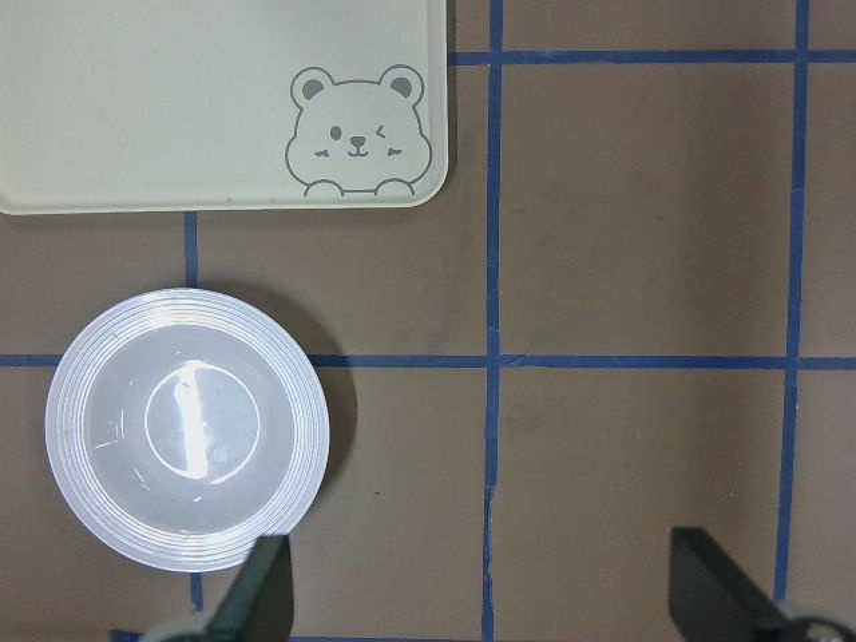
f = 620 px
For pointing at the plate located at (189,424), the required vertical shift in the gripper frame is down.
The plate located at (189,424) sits 41 centimetres from the gripper's fingertips.
